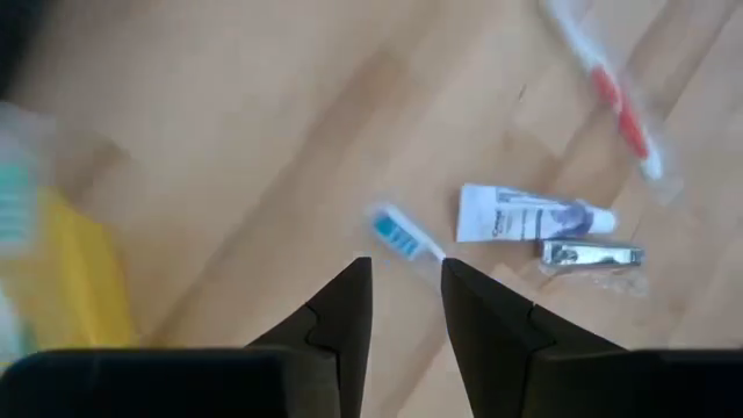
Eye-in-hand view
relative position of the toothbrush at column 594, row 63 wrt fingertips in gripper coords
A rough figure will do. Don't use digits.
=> thirteen centimetres right, six centimetres up, seventeen centimetres forward
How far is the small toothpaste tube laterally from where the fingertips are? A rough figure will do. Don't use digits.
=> seven centimetres right
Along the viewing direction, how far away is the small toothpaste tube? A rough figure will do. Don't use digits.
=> twenty-two centimetres
